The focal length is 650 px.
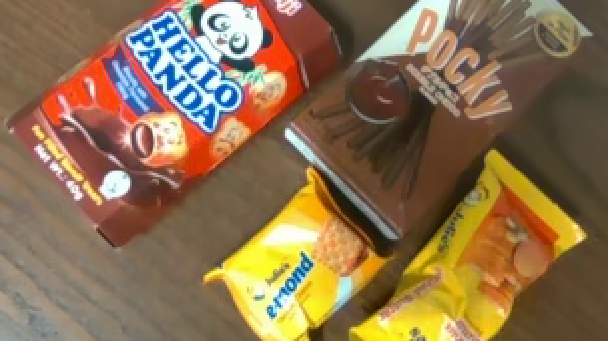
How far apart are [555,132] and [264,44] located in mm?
170

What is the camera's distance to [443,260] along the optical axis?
12.20 inches

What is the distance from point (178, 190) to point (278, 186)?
0.06 meters

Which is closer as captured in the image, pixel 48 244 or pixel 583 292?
pixel 48 244

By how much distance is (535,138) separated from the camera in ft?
1.17

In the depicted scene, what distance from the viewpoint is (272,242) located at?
300mm

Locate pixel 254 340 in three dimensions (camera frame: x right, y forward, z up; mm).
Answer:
(-25, 313, -83)

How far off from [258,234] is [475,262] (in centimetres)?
10.2

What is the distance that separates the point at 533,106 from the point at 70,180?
0.799ft

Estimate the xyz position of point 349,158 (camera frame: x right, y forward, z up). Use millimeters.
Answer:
(21, 311, 6)

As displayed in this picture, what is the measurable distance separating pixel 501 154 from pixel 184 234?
172mm

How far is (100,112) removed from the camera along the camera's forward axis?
10.92 inches

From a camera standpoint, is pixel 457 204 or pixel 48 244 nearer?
pixel 48 244

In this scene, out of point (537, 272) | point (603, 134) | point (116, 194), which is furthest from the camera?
point (603, 134)

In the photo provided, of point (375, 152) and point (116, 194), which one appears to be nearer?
point (116, 194)

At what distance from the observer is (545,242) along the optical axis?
325 mm

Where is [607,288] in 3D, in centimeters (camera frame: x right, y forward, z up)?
(15.8, 35.0, -6.2)

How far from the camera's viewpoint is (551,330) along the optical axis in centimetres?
34.1

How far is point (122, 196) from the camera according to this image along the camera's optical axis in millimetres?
274

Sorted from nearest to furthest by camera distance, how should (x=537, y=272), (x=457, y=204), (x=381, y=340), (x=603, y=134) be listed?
(x=381, y=340) → (x=537, y=272) → (x=457, y=204) → (x=603, y=134)

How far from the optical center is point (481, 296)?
0.30 meters

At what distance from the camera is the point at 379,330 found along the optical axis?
0.29m

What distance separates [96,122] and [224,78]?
6.0cm
